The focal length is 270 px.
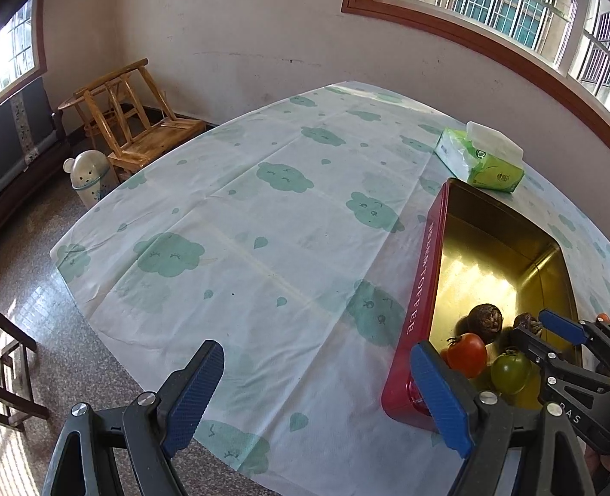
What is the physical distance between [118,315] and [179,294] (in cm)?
5.8

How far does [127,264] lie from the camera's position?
200 millimetres

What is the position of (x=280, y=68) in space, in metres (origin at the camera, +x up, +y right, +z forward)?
(0.779, -0.115, 0.950)

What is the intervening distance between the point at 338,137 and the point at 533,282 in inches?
13.19

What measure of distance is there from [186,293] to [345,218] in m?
0.162

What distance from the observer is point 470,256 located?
0.798 feet

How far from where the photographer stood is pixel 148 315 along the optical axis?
6.88 inches

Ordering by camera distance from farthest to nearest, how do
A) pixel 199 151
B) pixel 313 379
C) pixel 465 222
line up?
pixel 199 151 → pixel 465 222 → pixel 313 379

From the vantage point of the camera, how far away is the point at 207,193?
0.265m

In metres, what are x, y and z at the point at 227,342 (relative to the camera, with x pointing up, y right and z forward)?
(-0.064, -0.054, 0.170)

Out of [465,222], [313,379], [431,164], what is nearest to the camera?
[313,379]

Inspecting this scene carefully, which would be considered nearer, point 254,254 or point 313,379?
point 313,379

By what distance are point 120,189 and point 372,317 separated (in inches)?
12.38

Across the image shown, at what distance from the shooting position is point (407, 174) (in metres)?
0.328

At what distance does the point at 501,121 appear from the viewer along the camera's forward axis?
1.978ft

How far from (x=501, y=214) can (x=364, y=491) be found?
0.991 feet

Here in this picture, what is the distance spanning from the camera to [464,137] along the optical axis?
0.314 meters

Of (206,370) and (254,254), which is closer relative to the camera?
(206,370)

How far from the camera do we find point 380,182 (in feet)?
1.001

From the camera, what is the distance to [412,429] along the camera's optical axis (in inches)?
5.41

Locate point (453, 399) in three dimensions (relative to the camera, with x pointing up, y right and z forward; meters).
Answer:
(-0.047, 0.047, 0.063)

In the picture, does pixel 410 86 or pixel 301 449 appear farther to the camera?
pixel 410 86

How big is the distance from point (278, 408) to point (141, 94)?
239.7 cm
